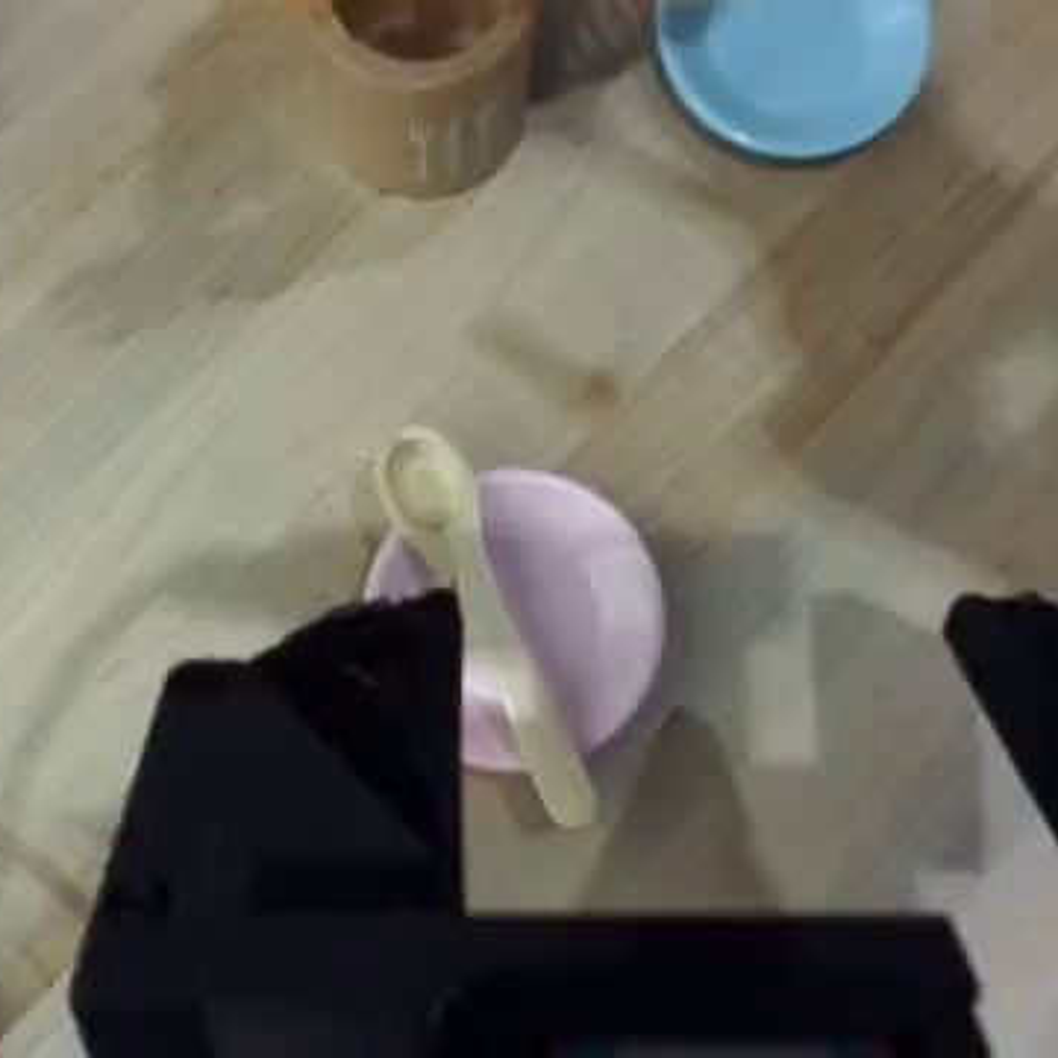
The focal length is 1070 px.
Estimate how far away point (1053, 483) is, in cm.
30.4
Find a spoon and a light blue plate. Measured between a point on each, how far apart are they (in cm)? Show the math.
Spoon: at (424, 474), depth ≈ 28.3 cm
Light blue plate: at (797, 72), depth ≈ 31.4 cm
Difference in the image plane ≈ 16.2 cm
Depth difference = 31.4 − 28.3 = 3.1 cm
Distance = √(difference in the image plane² + depth difference²) = √(16.2² + 3.1²) = 16.5 cm
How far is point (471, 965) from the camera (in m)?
0.108
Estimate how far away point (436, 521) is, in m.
0.281
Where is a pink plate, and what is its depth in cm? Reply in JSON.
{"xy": [574, 571], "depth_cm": 29.0}
